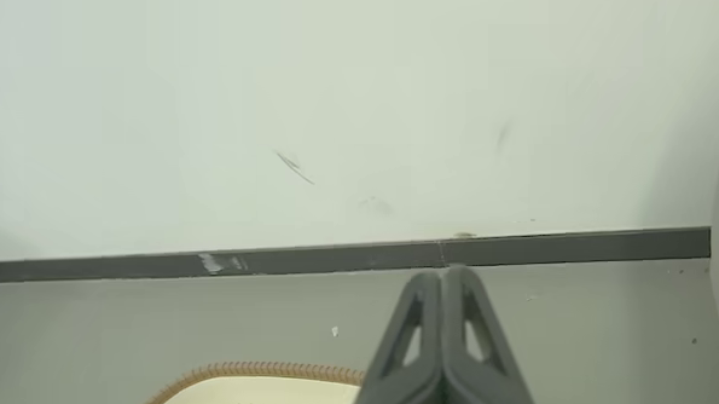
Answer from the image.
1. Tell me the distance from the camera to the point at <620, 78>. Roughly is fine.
57 cm
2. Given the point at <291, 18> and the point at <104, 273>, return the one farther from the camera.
the point at <104, 273>
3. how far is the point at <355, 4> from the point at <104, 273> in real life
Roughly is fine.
66 cm
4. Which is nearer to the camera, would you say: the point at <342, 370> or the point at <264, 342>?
the point at <342, 370>
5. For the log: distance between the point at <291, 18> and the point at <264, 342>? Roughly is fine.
40 cm
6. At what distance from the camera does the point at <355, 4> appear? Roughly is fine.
60 cm
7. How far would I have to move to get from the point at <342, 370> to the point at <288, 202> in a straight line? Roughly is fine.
34 cm
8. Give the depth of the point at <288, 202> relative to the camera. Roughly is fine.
80 cm
